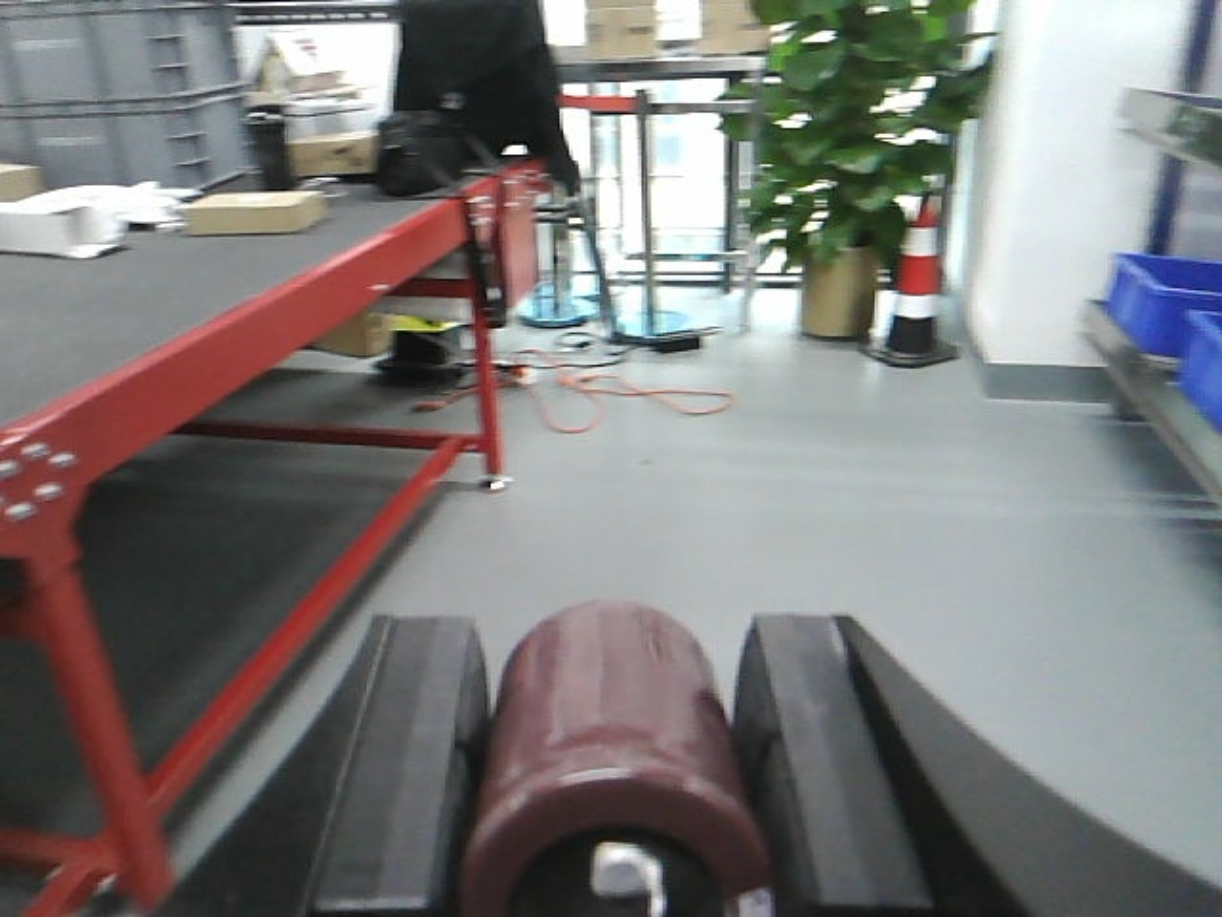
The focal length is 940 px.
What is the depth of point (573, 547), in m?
2.185
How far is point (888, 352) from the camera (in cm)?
300.7
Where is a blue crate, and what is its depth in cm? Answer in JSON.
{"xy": [1203, 358], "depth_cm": 186.4}
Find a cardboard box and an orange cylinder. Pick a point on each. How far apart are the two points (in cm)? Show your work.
Cardboard box: at (252, 211), depth ≈ 171.0 cm
Orange cylinder: at (608, 744), depth ≈ 9.6 cm
Difference in the image plane ≈ 76.7 cm
Depth difference = 171.0 - 9.6 = 161.4 cm
Total distance = √(difference in the image plane² + depth difference²) = √(76.7² + 161.4²) = 178.7 cm
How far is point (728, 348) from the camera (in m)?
3.214
